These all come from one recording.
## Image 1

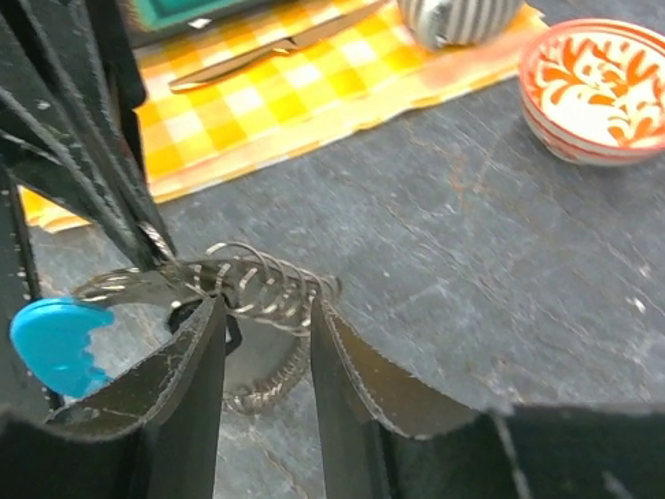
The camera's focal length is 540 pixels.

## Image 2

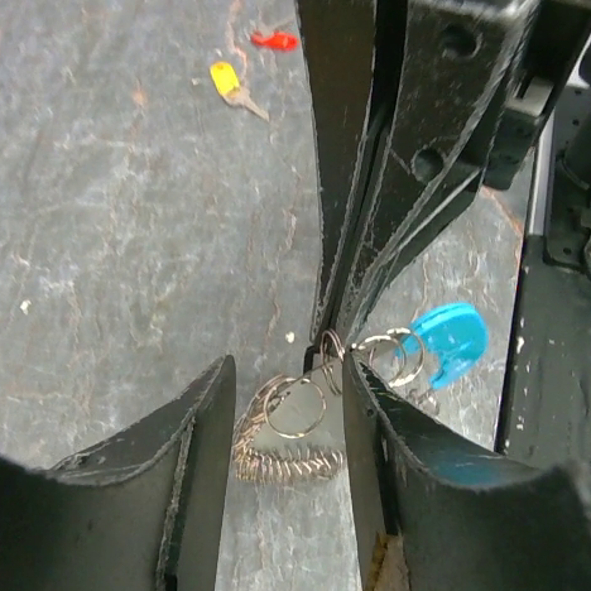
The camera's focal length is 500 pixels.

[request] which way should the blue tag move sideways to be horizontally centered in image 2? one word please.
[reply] left
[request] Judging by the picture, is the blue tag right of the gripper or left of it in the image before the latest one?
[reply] left
